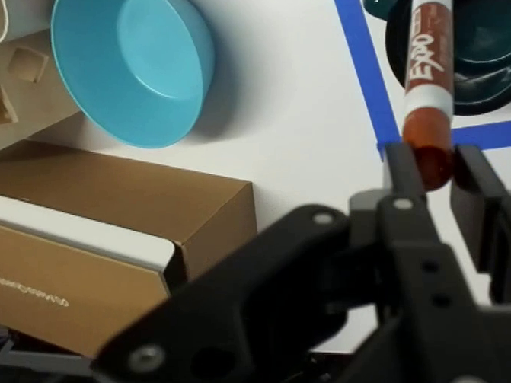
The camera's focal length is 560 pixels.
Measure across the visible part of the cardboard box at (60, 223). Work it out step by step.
True size ≈ 22.5 cm
Edges: (39, 338), (74, 150)
Size in pixels = √((74 - 39)² + (338 - 150)²) = 191 px
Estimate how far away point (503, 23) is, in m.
0.417
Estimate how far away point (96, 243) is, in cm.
52.5
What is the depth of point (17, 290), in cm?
62.1
